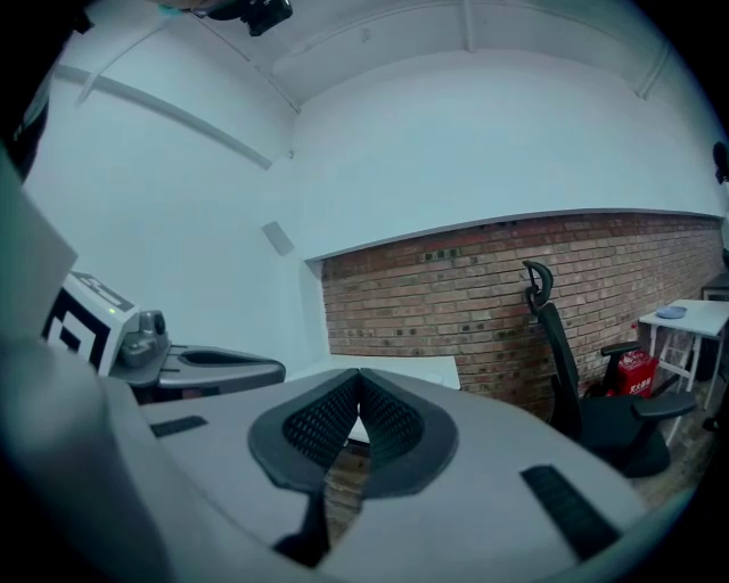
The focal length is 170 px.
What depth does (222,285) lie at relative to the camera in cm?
72.4

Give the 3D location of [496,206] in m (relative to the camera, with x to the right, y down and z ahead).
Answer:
(0.625, -0.369, 0.661)

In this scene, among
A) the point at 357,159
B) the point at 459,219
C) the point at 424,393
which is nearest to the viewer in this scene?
the point at 424,393

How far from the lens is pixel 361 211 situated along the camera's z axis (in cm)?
93.1

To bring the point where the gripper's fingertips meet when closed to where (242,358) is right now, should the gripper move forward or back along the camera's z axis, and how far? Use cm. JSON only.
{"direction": "forward", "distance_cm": 2.1}

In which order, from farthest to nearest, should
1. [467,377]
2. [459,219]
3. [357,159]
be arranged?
[357,159] → [467,377] → [459,219]

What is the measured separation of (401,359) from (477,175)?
106.8 centimetres

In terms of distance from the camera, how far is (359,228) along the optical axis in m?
0.94

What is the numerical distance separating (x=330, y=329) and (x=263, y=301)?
480mm

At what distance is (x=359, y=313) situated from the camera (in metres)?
1.08

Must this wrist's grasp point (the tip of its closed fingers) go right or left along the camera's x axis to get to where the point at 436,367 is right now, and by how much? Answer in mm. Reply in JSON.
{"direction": "right", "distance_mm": 360}

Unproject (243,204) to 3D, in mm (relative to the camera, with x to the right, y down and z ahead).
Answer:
(-723, -478, 852)

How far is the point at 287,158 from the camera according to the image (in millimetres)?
1131

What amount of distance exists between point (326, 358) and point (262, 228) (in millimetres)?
935

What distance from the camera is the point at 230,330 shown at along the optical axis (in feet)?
2.38

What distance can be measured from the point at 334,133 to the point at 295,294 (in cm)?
119.9

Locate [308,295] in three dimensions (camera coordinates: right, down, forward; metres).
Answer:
(-0.364, 0.072, 1.084)

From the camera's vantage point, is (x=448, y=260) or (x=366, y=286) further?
(x=366, y=286)

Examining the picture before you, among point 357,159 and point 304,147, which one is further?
point 304,147

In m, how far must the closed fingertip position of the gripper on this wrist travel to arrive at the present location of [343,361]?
0.99

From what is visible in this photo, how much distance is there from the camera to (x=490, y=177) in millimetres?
664

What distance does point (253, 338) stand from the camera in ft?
2.71

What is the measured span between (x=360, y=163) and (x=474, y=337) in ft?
3.96

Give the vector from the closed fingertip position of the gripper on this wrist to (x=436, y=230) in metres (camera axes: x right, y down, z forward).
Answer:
(0.372, -0.325, 0.705)

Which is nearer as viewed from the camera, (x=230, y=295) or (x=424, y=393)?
(x=424, y=393)

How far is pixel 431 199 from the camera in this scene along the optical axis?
783 mm

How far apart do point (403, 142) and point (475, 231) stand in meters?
0.67
